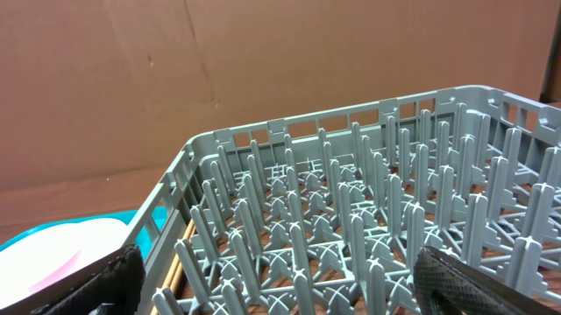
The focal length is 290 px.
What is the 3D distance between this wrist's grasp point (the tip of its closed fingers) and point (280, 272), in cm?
22.2

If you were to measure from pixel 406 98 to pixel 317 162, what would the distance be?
0.570 ft

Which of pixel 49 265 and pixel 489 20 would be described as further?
pixel 489 20

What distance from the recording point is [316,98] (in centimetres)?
59.0

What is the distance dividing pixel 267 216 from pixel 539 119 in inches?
14.45

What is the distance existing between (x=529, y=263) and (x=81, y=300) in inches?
11.80

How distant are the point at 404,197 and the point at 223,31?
426 millimetres

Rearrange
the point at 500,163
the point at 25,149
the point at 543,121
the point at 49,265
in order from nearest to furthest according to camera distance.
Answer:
the point at 500,163 < the point at 543,121 < the point at 49,265 < the point at 25,149

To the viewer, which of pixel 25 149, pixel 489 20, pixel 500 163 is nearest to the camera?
pixel 500 163

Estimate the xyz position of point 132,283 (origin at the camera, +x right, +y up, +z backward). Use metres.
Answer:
(-0.046, -0.040, -0.089)

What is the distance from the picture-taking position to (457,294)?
0.241ft

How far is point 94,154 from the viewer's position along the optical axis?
2.148 feet

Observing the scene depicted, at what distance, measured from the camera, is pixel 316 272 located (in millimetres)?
305

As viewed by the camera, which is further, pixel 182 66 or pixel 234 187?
pixel 182 66

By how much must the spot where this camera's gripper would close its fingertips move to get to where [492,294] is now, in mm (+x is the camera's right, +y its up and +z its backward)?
(48, 4, 32)

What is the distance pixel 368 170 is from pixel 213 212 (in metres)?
0.225

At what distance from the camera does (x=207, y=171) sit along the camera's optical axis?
484mm

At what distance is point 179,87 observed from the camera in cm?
58.1

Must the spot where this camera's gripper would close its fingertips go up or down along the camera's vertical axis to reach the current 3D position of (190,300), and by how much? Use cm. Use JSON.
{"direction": "down", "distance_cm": 10.9}

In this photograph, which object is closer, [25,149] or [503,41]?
[503,41]

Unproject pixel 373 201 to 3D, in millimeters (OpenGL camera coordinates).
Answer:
(123, -58, -364)

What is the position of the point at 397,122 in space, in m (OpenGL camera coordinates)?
(0.196, 0.056, -0.465)

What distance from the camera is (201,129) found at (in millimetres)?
623

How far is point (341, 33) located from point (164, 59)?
1.135 feet

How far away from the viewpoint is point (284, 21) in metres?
0.524

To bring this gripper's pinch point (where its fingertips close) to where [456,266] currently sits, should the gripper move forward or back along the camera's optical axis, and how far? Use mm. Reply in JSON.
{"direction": "back", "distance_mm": 19}

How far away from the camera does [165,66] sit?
1.844ft
